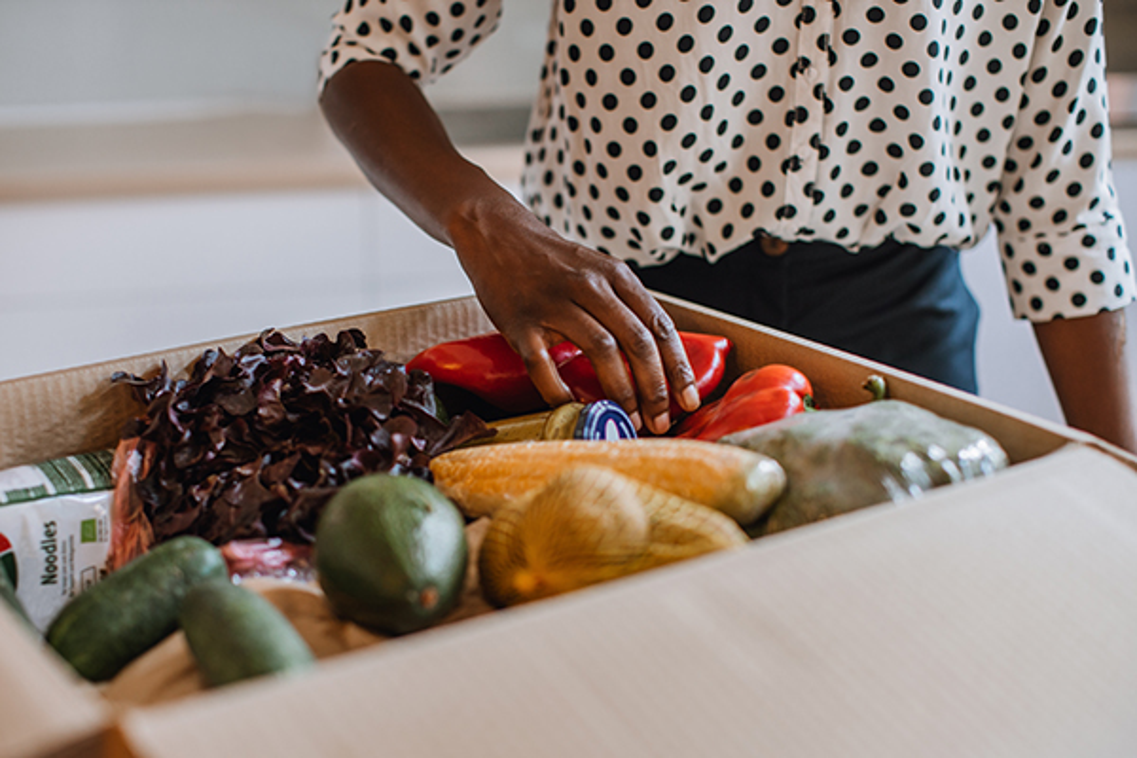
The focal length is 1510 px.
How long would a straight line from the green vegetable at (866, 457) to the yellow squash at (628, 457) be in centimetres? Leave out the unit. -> 13.4
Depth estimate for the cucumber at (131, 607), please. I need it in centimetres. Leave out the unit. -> 74.2
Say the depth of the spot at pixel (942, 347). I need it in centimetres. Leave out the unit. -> 141.0
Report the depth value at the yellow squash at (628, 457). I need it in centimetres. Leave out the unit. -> 85.4
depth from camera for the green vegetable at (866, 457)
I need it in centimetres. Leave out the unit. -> 80.9
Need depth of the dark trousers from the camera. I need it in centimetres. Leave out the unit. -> 136.9
